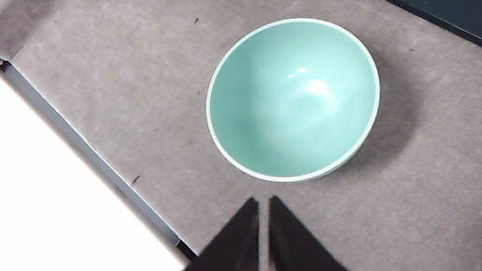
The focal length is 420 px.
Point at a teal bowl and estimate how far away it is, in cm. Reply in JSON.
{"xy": [292, 97], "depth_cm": 33.8}
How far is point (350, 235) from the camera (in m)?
0.294
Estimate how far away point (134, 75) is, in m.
0.401
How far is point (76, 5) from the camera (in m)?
0.459
